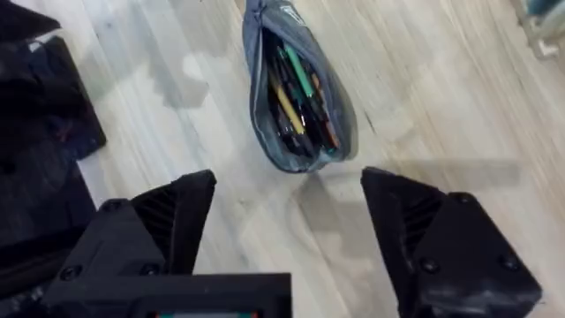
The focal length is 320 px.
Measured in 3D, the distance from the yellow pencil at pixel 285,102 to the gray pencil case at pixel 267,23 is 0.095 meters.
